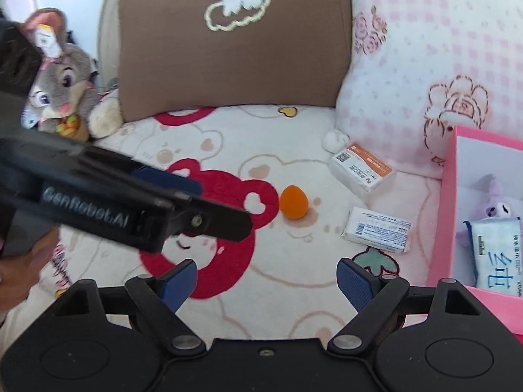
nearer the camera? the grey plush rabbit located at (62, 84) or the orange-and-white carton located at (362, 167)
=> The orange-and-white carton.
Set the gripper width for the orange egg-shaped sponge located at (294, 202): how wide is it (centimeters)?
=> 4.0 cm.
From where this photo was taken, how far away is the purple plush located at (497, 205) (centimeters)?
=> 25.2 cm.
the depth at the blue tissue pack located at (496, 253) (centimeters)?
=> 22.1 cm.
